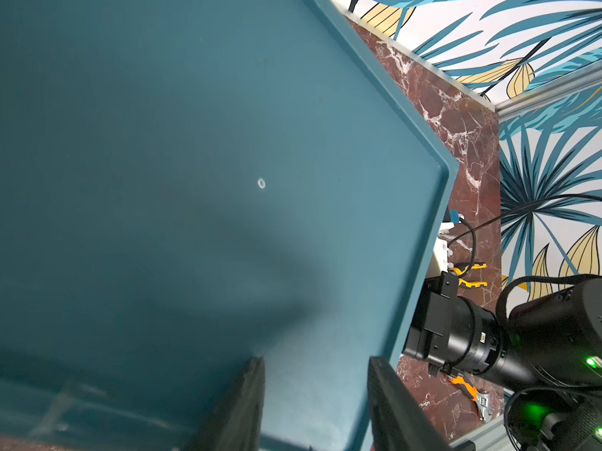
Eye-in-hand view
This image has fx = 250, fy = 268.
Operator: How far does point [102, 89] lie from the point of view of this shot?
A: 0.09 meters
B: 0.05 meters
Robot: A
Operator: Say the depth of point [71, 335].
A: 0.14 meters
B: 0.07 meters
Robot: B
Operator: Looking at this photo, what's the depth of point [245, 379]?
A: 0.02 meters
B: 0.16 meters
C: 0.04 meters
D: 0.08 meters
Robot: D
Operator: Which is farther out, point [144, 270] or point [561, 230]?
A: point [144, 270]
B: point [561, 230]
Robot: B
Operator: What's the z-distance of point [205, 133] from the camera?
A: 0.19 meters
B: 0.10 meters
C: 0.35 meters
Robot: B
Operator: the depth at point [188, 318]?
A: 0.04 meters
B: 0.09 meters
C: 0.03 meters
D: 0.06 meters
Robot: B
